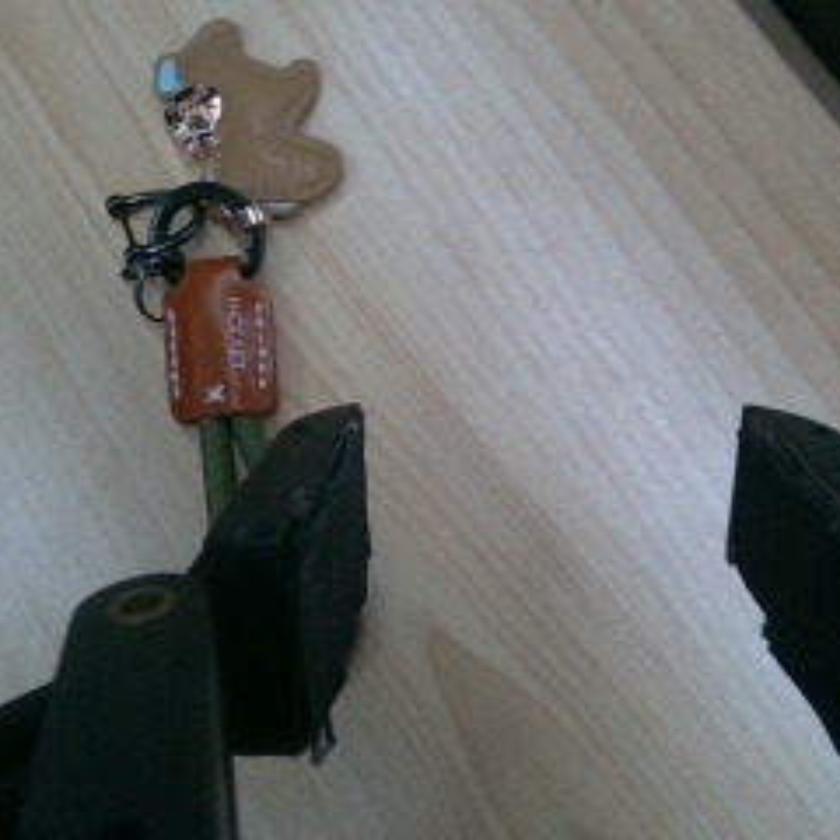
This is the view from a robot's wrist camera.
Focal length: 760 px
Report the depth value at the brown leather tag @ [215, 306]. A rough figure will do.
18 centimeters.
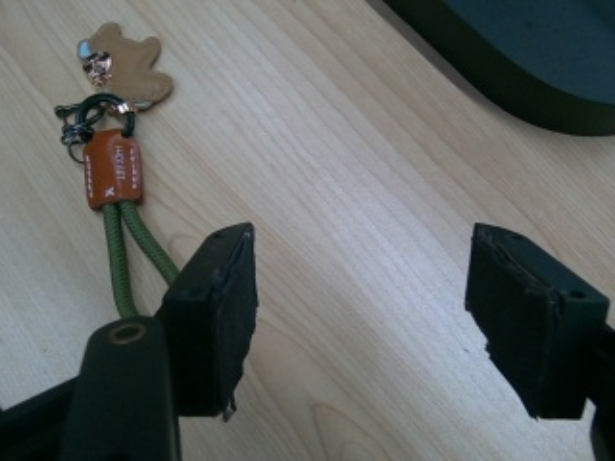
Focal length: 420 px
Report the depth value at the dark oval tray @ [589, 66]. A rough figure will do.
22 centimeters.
